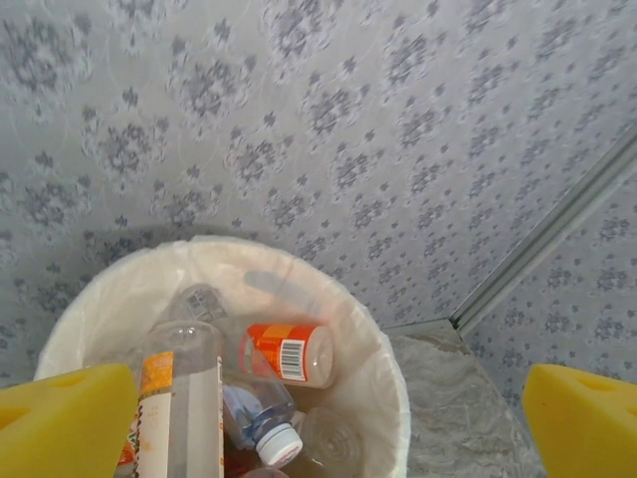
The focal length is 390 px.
The orange-labelled bottle at (289, 354): still ahead of the fingertips after they advance 30 centimetres in the direction they face? Nope
Left/right offset of the orange-labelled bottle at (289, 354) with respect to the end effector? Give it in centimetres. Roughly is fine. 4 centimetres left
